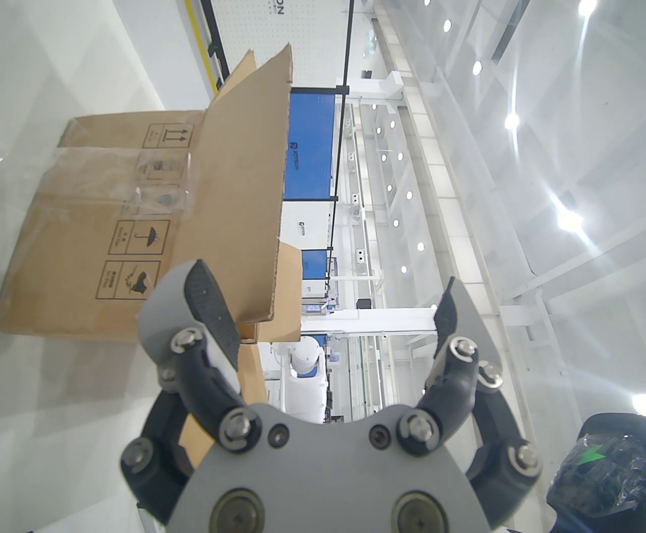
[request] Checking: how far is pixel <87, 471> from my camera right now?
[reply] 263 mm.
[request] Pick the farther one: pixel <222, 146> or pixel <133, 21>.
[reply] Pixel <133, 21>.
[request] Which lies at the greater depth: pixel <73, 327> or pixel <238, 30>?
[reply] Pixel <238, 30>.
[request] Give an estimate of the distance between pixel <91, 303> and pixel <222, 146>.
[reply] 183 mm.
[request] distance camera pixel <308, 90>
[reply] 2129 mm.
[request] Estimate how far from the lens pixel <91, 303> is.
[reply] 200 mm.
[request] Could you work out the distance between pixel <133, 21> and pixel <308, 90>?
[reply] 1386 mm.
